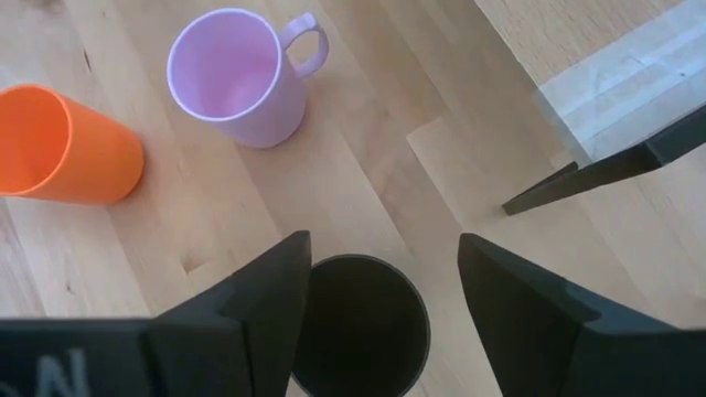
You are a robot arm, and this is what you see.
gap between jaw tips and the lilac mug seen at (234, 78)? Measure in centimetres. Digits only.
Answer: 27.3
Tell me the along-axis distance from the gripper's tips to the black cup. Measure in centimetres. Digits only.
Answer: 5.2
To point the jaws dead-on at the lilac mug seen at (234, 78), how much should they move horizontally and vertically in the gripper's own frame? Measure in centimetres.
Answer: 11.8 left / 4.5 up
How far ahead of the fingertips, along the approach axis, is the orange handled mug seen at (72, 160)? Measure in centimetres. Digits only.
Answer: 15.8
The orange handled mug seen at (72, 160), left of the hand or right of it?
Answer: left
